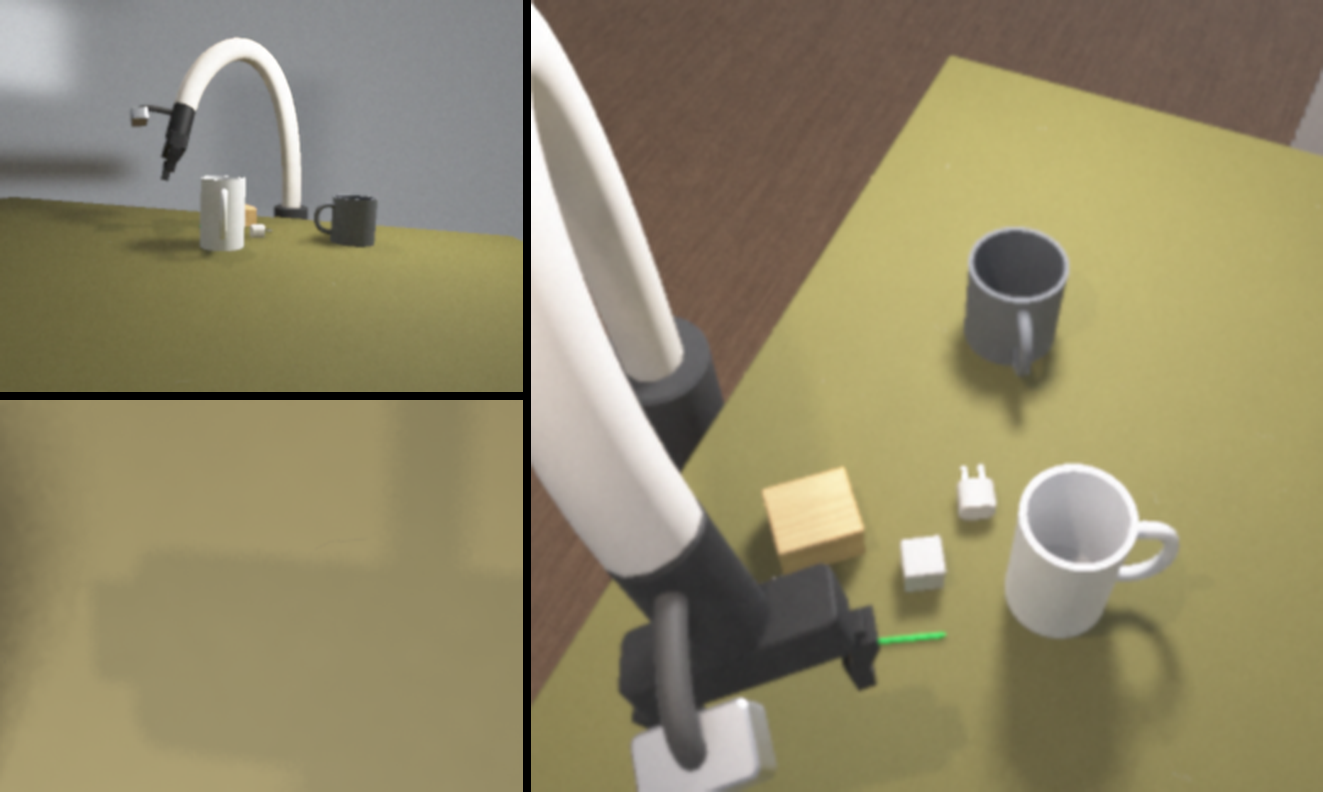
Query: Work out how far the point at (37, 627) is from the point at (129, 666). Report lengths in millimetres.
Result: ~31 mm
Query: I'm checking: the point at (37, 627) further than 110 mm from the camera?
Result: yes
Query: Compare the depth of the point at (129, 666) and the point at (411, 404); which is closer to the camera?
Result: the point at (411, 404)
Query: I want to know how far the point at (306, 437) is from the camera. Report lengths in millimetres.
Result: ~213 mm
Query: depth from camera for the point at (479, 535)
Report lengths in millimetres.
Result: ~199 mm
Query: What's the depth to the point at (471, 627)? Report lengths in millimetres.
Result: ~203 mm
Query: How far from the camera would you say the point at (280, 718) is? Report lengths in millimetres.
Result: ~225 mm
Query: The point at (280, 718) and the point at (411, 404): distance? Report lengths in millimetres.
Result: ~88 mm
